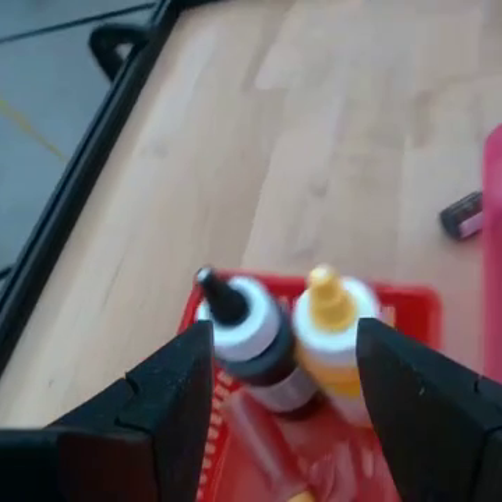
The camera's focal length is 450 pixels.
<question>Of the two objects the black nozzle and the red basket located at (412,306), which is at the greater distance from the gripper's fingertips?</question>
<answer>red basket</answer>
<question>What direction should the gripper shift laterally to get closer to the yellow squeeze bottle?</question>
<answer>right</answer>
